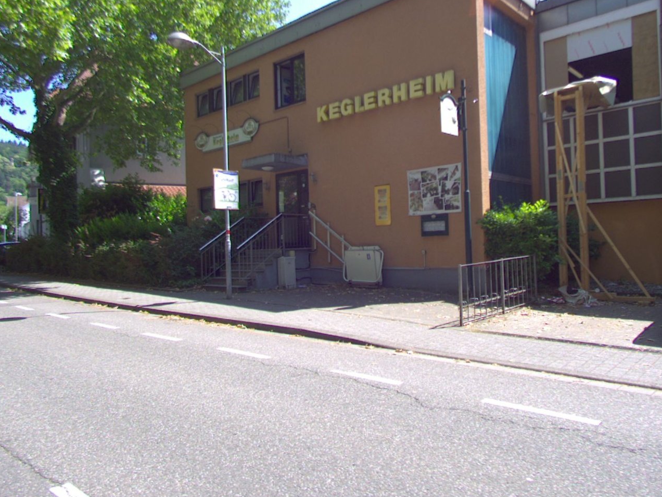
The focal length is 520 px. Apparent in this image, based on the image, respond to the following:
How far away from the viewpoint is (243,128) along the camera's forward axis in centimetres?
1698

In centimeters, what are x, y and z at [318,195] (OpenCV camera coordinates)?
(-33, -148, 1475)

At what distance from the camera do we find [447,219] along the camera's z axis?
1178 centimetres

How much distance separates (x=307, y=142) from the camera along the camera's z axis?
15.1m

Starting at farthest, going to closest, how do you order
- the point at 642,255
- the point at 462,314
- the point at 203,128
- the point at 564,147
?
the point at 203,128 → the point at 564,147 → the point at 642,255 → the point at 462,314

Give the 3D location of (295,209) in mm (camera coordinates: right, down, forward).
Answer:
(-1111, -1218, 16706)

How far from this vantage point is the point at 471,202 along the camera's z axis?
1129 cm

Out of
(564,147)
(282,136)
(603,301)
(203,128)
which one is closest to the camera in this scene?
(603,301)

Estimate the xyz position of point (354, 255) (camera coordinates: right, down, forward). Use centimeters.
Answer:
(62, 17, 1349)

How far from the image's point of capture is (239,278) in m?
13.9

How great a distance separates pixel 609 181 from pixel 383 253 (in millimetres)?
5815

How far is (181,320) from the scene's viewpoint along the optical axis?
10411 mm

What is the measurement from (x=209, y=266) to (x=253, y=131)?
443cm

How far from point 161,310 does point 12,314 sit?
3.67 meters

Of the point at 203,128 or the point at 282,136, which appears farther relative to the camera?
the point at 203,128

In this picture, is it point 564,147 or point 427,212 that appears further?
point 564,147

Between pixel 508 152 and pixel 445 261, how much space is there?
409 cm

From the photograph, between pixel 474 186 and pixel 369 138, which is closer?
pixel 474 186

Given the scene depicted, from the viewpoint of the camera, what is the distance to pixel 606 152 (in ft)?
40.8

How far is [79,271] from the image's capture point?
18.1 m

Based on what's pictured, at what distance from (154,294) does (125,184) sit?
13032 mm

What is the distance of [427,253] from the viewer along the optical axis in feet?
40.2

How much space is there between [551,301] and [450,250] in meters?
2.40
